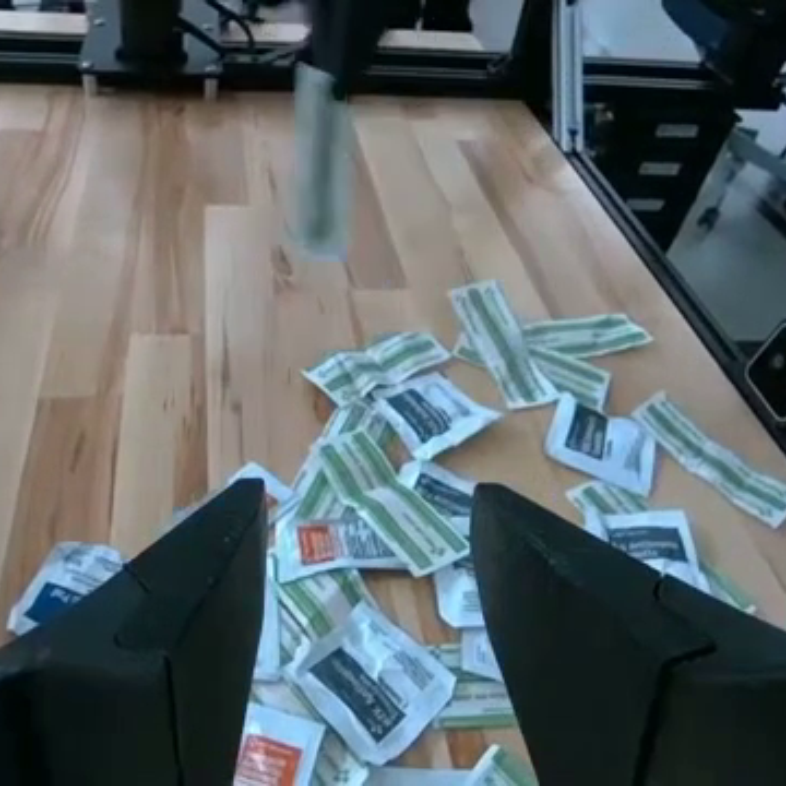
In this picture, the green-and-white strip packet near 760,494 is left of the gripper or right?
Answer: Right.
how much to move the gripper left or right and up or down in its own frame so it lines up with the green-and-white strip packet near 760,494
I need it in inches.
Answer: Right 8.6 in, down 4.5 in.
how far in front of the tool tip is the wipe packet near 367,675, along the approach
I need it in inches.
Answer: ~5.0 in.
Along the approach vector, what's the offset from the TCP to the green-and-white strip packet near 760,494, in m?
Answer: ~0.229 m.
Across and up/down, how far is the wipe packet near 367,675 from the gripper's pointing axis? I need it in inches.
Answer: Right 0.4 in, down 5.6 in.
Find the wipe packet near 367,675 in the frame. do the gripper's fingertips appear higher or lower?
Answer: Higher.
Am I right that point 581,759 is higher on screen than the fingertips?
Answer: No.
